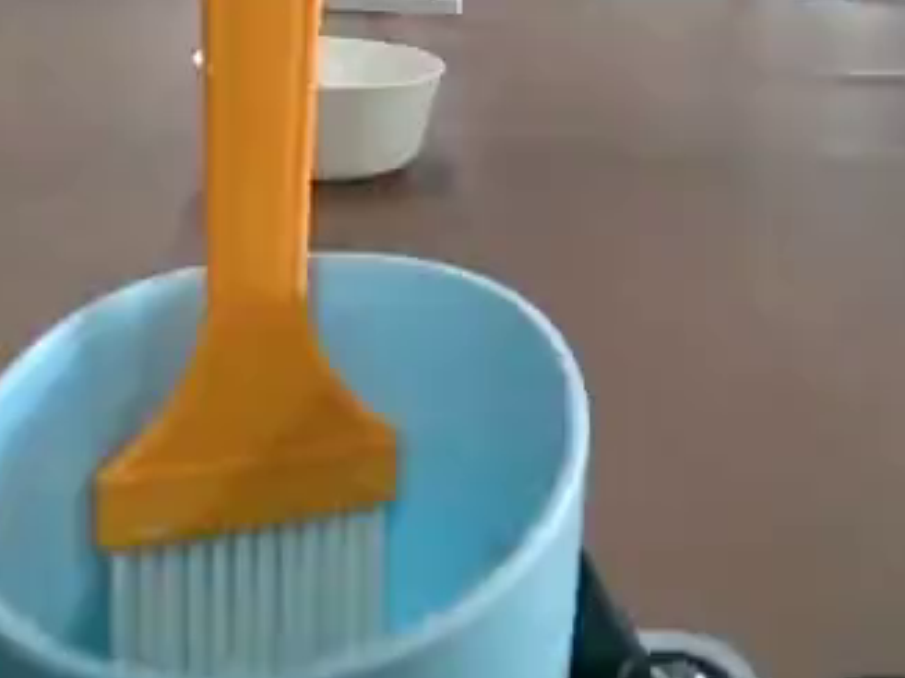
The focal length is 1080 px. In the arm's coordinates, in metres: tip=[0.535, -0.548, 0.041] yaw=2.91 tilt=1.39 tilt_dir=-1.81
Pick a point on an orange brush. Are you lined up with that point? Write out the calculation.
Orange brush: at (256, 253)
Spot straight below the gripper: (321, 554)
Gap right in the picture ≈ -0.007 m
Gap up in the picture ≈ -0.020 m, ignoring height (the point only appears above the landing spot because of the viewpoint)
Picture right, in the arm's axes = (cos(yaw), sin(yaw)) = (cos(2.91), sin(2.91)) = (-0.973, 0.230)
Picture up, in the arm's axes = (-sin(yaw), cos(yaw)) = (-0.230, -0.973)
Move = gap right × picture right + gap up × picture up = -0.007 × (-0.973, 0.230) + (-0.020) × (-0.230, -0.973) = (0.011, 0.018) m
Target = tip + move = (0.535, -0.548) + (0.011, 0.018) = (0.546, -0.530) m
Length of the move = √(0.011² + 0.018²) = 0.021 m
Lined up (within 0.02 m)? 0.021 ≥ 0.02, so no
